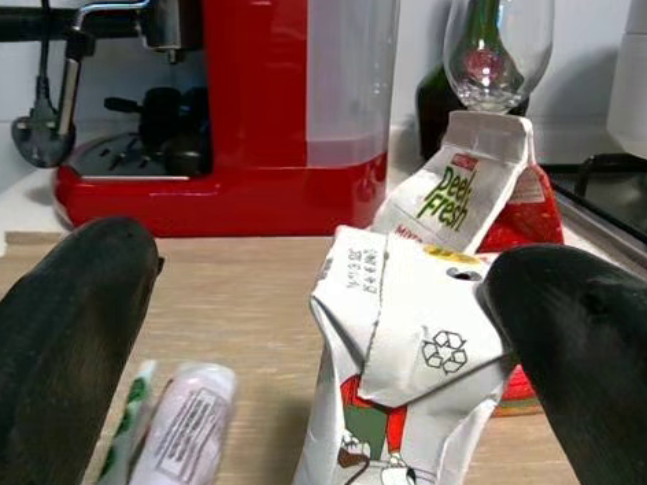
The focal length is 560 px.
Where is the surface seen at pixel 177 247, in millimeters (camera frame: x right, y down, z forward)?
(-100, 3, 372)

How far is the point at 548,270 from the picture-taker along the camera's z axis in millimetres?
88

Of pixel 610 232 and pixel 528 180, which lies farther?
pixel 610 232

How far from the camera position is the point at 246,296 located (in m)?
0.31

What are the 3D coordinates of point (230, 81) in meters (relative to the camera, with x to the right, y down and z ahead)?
(-0.062, -0.107, 0.359)

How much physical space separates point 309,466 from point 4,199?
448 millimetres

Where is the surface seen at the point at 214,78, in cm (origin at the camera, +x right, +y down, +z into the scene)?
(-7.3, -10.9, 35.9)

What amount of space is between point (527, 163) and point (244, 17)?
225mm

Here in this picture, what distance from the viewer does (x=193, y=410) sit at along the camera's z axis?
0.18 meters

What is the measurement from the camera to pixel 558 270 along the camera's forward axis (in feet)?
0.28

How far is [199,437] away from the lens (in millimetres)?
174

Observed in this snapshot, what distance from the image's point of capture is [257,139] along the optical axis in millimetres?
373

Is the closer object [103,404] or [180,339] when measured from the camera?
[103,404]

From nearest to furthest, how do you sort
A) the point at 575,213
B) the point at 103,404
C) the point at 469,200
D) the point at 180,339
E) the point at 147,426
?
the point at 103,404 → the point at 147,426 → the point at 469,200 → the point at 180,339 → the point at 575,213

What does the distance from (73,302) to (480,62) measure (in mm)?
431

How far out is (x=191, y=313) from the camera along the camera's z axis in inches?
11.42

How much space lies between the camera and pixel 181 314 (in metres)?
0.29

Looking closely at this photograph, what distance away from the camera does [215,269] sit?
343 mm

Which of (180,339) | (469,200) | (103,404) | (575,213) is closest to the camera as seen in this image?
(103,404)

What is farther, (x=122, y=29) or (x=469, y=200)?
(x=122, y=29)

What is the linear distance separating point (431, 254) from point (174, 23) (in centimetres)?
36.1

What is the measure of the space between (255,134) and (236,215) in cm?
5.9

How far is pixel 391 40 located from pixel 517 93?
0.371 feet
